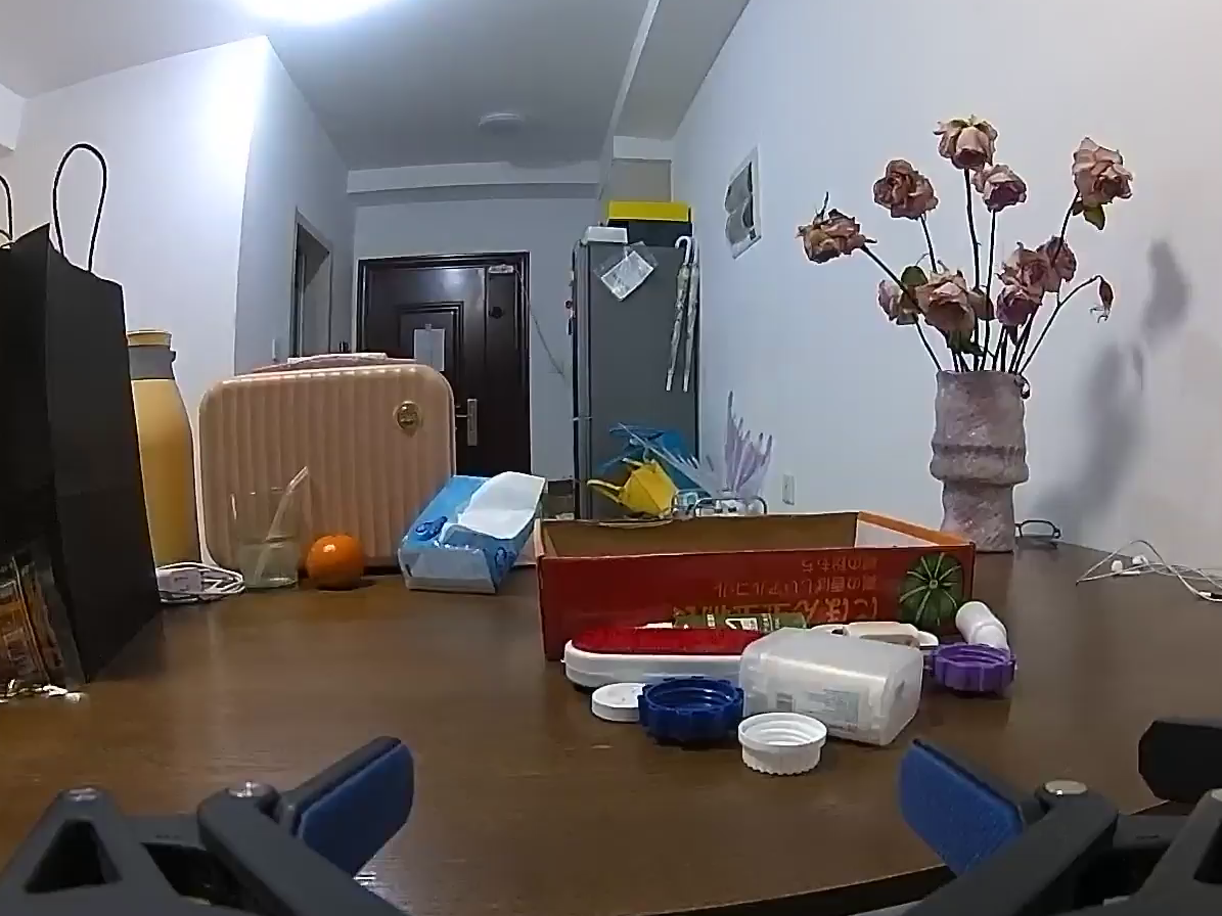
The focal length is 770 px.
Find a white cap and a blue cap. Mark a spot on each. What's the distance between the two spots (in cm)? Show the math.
White cap: pixel (781, 743), depth ≈ 33.3 cm
Blue cap: pixel (689, 707), depth ≈ 38.8 cm
Offset across the image ≈ 4.0 cm
Depth offset = 38.8 - 33.3 = 5.5 cm
Total distance = √(offset across the image² + depth offset²) = √(4.0² + 5.5²) = 6.8 cm
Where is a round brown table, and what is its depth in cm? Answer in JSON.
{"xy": [357, 692], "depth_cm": 44.2}
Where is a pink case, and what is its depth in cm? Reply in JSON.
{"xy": [326, 457], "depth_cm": 79.0}
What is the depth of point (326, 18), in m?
2.409
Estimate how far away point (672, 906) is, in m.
0.234
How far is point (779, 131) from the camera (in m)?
2.185
